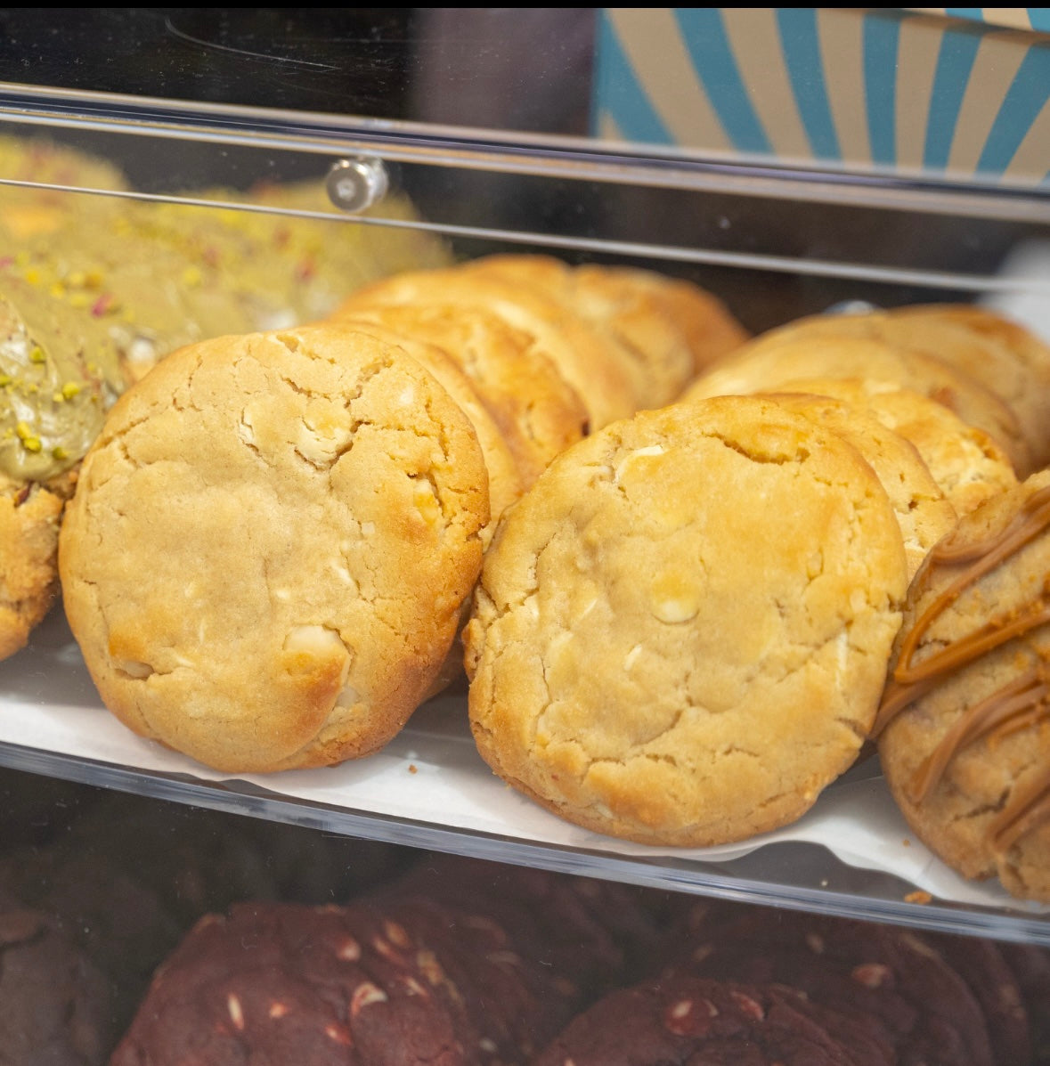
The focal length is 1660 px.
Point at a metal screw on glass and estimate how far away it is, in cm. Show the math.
Location: (357, 183)
Edge pixels: (329, 192), (386, 173)
Span in the image = √((386 − 329)² + (192 − 173)²) = 60 px
Actual span ≈ 1.4 cm
Distance = focal length × actual span ÷ span in the image = 1660 × 1.4 ÷ 60 = 38.7 cm
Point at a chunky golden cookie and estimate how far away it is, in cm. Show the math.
Location: (274, 548)
Edge pixels: (168, 743), (383, 344)
Span in the image = √((383 − 168)² + (743 − 344)²) = 453 px
Actual span ≈ 10.4 cm
Distance = focal length × actual span ÷ span in the image = 1660 × 10.4 ÷ 453 = 38.1 cm
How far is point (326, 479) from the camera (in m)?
0.376
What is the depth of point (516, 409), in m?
0.428
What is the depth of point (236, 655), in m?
0.378
